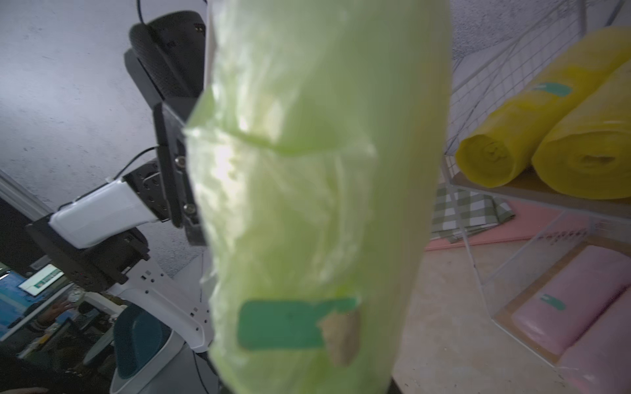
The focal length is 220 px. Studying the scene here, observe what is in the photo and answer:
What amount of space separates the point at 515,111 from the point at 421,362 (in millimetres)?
334

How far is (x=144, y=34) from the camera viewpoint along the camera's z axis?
0.505 ft

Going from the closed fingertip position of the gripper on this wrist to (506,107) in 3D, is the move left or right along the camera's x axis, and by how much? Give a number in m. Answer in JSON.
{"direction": "right", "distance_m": 0.148}

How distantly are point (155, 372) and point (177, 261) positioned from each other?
32.4cm

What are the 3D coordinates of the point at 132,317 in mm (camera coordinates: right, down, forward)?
(-654, 371, 809)

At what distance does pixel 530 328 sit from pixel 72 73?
3.081ft

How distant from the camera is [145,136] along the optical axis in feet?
1.896

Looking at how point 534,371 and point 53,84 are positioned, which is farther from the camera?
point 53,84

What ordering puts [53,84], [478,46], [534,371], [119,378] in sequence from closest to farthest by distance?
[534,371]
[478,46]
[53,84]
[119,378]

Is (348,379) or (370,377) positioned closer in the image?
(370,377)

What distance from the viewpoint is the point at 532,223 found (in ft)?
1.258

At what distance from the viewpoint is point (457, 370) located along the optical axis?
30.4 cm

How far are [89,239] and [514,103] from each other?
19.51 inches

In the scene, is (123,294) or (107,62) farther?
(107,62)

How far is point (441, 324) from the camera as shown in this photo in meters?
0.357

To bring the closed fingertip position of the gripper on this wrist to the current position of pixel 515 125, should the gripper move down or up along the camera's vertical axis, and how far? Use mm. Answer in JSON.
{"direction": "up", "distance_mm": 106}

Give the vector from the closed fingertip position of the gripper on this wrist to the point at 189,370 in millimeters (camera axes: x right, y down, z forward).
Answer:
(-355, 386, 546)

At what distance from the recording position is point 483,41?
45.1cm

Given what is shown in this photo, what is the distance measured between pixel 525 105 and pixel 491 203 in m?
0.360

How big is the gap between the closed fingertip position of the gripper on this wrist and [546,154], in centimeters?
17.2

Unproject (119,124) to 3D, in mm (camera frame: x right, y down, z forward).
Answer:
(-482, -199, 555)

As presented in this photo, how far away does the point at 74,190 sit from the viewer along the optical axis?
583mm

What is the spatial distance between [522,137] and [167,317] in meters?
0.509

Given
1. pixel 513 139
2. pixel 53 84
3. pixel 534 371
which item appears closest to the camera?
pixel 513 139

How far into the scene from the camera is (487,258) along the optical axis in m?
0.391

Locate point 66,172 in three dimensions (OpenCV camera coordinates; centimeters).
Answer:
(-62.8, -8.8, 56.6)

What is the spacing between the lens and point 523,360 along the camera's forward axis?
27.6 centimetres
